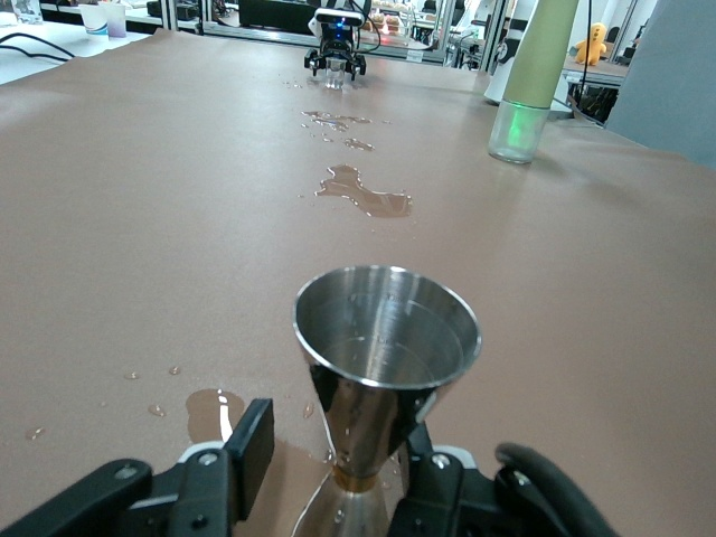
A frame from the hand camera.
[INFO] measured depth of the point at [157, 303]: 0.28 metres
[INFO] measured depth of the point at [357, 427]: 0.11 metres
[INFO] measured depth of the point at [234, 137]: 0.60 metres
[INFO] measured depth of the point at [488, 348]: 0.29 metres
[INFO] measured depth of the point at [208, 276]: 0.32 metres
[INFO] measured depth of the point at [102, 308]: 0.27 metres
